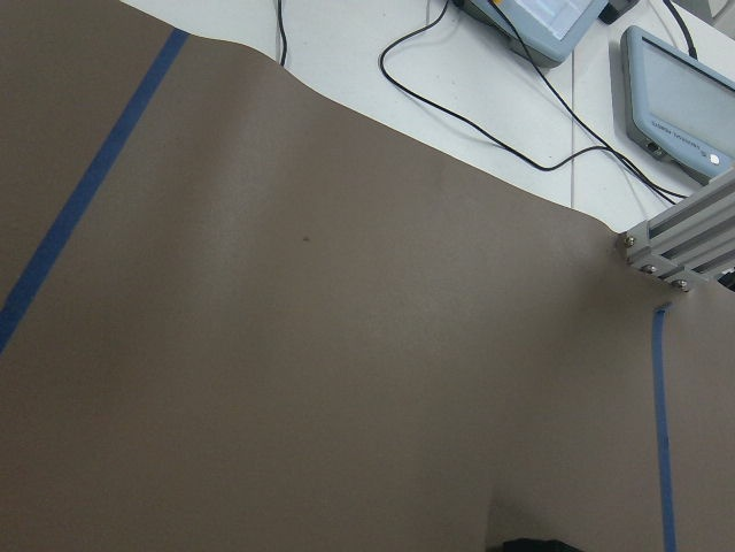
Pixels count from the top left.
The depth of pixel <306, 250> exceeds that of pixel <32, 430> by 9.0 cm.
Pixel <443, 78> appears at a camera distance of 60.6 cm.
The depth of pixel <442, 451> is 30.2 cm.
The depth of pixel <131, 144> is 30.6 cm.
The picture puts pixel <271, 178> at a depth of 33.4 cm.
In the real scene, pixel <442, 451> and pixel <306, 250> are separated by 14.1 cm, point to point.
